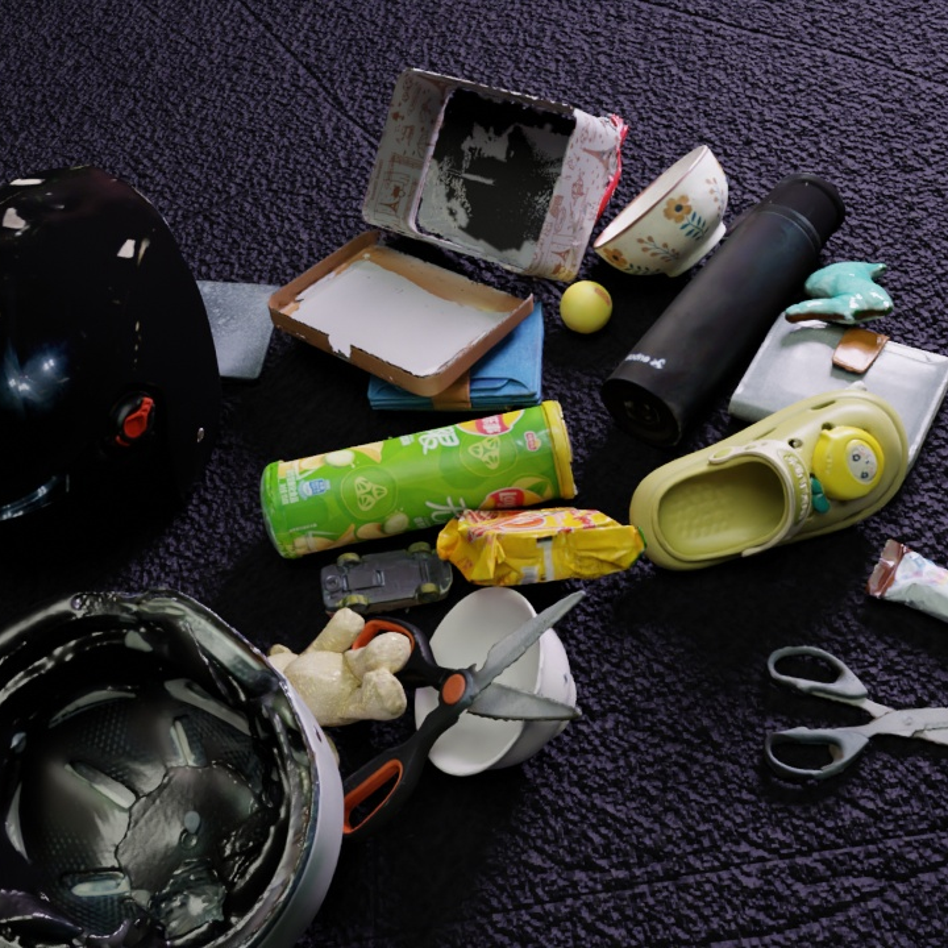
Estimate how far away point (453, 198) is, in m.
0.88
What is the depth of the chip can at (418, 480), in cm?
85.8
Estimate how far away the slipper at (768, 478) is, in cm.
78.8
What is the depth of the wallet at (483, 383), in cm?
93.8
